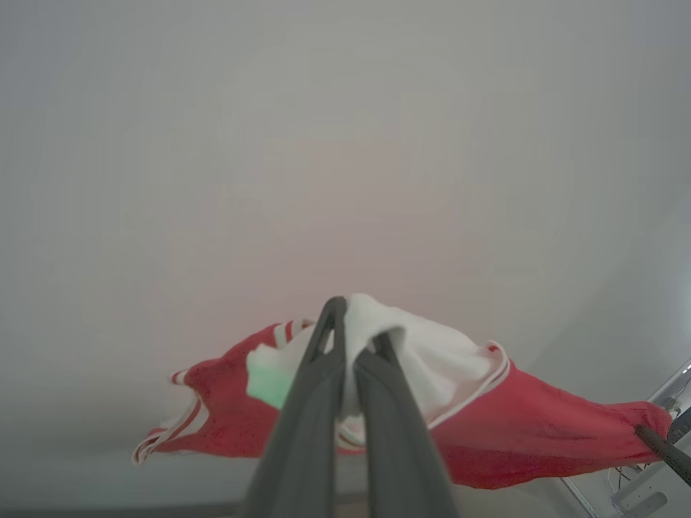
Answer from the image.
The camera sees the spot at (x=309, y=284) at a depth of 32.7 cm.
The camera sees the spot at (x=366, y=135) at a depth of 27.7 cm.
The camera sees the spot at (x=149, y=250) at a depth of 26.5 cm.
